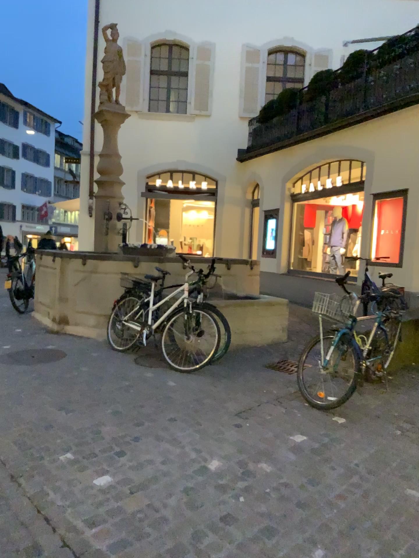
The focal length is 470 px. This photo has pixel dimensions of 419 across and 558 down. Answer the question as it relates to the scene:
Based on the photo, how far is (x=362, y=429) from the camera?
3.38 m

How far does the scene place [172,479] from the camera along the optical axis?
2645mm

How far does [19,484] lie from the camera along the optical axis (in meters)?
2.57

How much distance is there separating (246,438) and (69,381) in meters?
1.86

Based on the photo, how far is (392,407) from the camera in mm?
3799

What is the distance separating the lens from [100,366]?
15.5 ft

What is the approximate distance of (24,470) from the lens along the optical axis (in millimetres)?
2719

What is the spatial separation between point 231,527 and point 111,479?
0.77 metres

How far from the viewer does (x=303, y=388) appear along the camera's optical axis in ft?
13.0

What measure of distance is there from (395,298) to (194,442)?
222cm

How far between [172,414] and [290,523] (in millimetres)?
1487

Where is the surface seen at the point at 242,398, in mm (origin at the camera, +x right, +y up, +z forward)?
(285, -1071, 3955)

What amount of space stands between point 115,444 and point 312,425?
1.43 meters

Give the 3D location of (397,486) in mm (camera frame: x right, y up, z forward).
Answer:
(1058, -1197, 2613)

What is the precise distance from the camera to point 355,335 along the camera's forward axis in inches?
148

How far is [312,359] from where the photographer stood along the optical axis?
400 cm

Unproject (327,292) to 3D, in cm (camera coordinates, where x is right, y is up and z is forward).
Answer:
(104, -17, 407)
